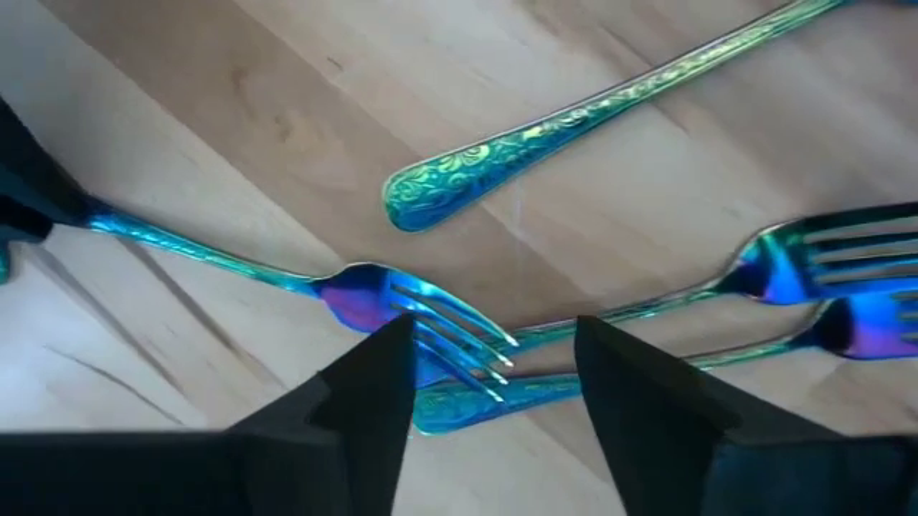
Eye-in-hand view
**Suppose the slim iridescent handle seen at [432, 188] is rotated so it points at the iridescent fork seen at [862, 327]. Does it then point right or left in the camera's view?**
right

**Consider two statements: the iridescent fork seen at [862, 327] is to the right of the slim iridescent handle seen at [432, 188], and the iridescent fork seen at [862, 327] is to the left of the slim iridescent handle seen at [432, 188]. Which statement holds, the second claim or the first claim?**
the first claim

